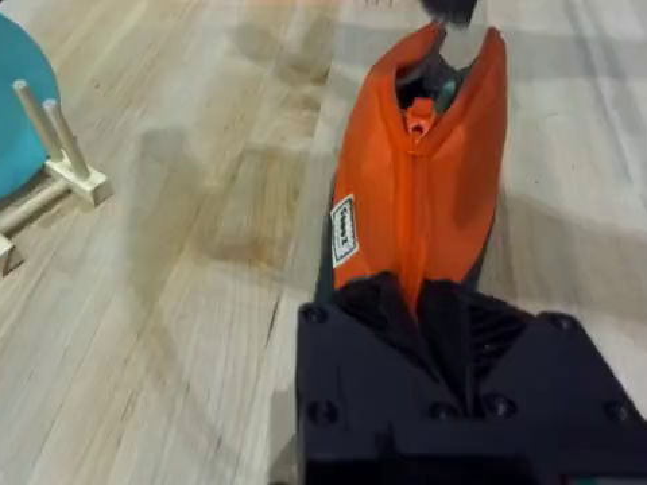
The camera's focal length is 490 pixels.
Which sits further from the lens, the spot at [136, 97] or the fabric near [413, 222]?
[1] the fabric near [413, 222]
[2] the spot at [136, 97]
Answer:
2
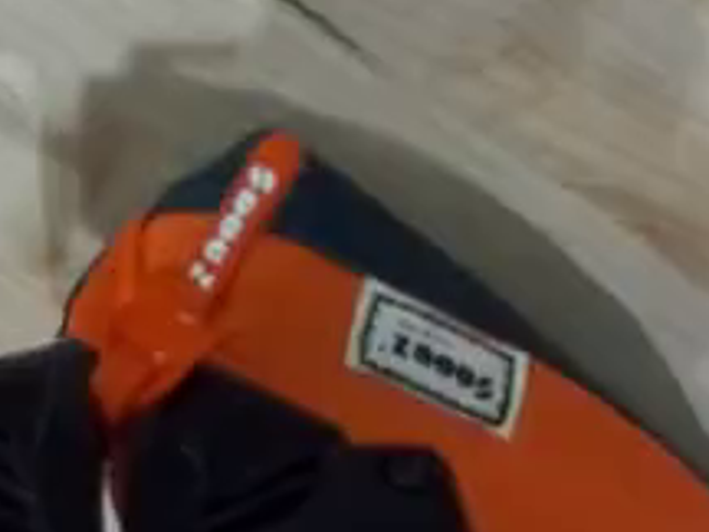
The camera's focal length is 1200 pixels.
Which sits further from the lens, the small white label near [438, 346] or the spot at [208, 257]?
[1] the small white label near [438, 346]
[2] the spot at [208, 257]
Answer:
1
